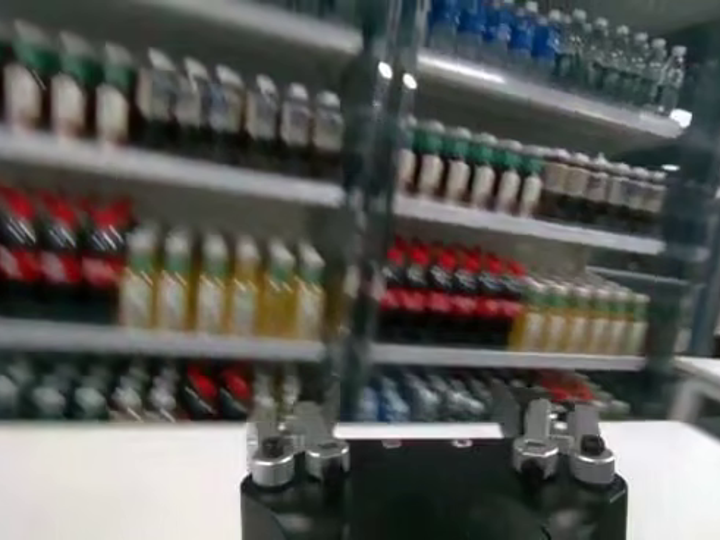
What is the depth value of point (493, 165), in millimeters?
Looks like 1230 millimeters.
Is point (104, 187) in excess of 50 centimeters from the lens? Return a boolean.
True
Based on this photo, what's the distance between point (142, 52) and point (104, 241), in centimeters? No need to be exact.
approx 54 centimeters
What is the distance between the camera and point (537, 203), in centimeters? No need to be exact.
I'd estimate 129 centimeters.
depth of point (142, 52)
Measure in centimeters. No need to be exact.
Somewhere near 123 centimeters.
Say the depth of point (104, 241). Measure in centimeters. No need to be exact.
99 centimeters, roughly.
